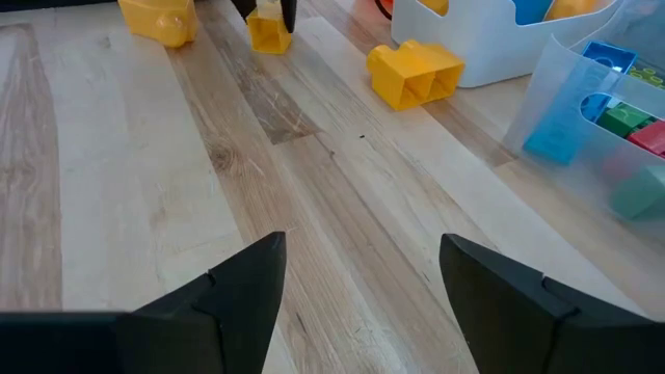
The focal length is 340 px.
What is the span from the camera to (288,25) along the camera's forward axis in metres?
0.315

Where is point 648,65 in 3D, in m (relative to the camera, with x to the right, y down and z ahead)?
(0.303, -0.119, 0.324)

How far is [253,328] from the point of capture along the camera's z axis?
0.076m

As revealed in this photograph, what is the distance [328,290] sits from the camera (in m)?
0.175

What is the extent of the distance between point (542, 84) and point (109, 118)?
30.5cm

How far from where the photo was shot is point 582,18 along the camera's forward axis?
0.288 meters

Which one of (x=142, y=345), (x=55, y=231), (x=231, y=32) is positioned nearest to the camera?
(x=142, y=345)

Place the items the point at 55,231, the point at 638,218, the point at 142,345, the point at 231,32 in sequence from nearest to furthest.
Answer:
the point at 142,345, the point at 55,231, the point at 638,218, the point at 231,32

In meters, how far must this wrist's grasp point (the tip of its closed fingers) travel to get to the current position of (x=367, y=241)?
0.088

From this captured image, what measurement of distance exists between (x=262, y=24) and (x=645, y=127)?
299mm

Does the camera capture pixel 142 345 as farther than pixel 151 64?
No

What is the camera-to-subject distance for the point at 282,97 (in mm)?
282

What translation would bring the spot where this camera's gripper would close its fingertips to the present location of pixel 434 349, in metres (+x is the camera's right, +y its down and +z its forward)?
(0.037, 0.057, 0.051)

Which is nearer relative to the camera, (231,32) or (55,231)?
(55,231)

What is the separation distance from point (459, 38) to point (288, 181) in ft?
0.623

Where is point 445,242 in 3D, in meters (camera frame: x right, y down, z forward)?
(0.034, 0.016, 0.104)

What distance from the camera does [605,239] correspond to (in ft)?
0.689

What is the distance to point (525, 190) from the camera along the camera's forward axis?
0.233 metres

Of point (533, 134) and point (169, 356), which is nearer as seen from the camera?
point (169, 356)

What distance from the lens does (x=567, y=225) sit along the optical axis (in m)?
0.215

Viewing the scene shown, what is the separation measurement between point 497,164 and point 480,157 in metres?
0.013

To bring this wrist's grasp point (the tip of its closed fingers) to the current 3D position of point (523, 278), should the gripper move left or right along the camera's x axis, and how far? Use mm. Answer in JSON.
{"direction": "right", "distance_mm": 31}

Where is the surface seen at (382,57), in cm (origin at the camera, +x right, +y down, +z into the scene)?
(4.0, -10.7, 27.6)

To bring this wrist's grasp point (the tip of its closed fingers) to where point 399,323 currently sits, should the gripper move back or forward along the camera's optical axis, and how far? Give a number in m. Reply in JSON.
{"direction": "forward", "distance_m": 0.057}

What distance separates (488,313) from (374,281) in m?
0.104

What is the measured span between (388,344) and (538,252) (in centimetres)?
11.0

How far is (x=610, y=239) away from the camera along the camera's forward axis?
210 millimetres
